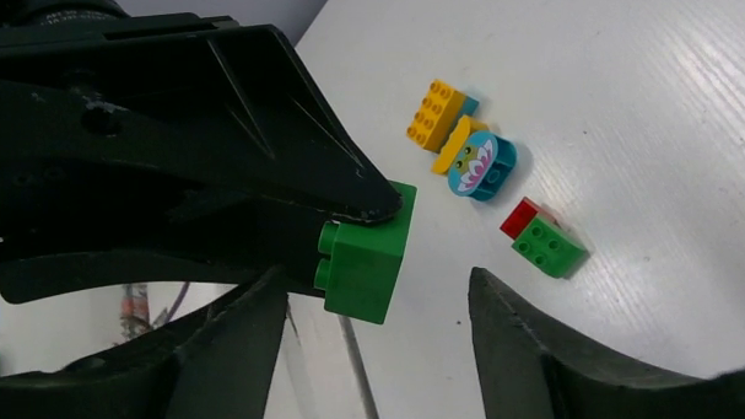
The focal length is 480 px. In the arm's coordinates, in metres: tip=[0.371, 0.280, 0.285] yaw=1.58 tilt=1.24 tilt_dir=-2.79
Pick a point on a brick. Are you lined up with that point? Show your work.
Brick: at (366, 250)
Spot straight below the gripper: (376, 276)
Offset right in the image: about 0.013 m, after correcting for the viewing angle (in raw pixels, the point is left of the landing spot)
Offset up in the image: about 0.005 m
Image right, in the arm's axes = (cos(yaw), sin(yaw)) = (cos(1.58), sin(1.58)) = (-0.009, 1.000)
Image up, in the arm's axes = (-sin(yaw), cos(yaw)) = (-1.000, -0.009)
Move = offset right * image right + offset up * image up = 0.013 * (-0.009, 1.000) + 0.005 * (-1.000, -0.009) = (-0.005, 0.013) m
Goal = tip + move = (0.371, 0.280) + (-0.005, 0.013) = (0.366, 0.293) m
Length of the move = sqrt((-0.005)^2 + 0.013^2) = 0.014 m
Lined up (within 0.02 m)? 0.014 < 0.02, so yes
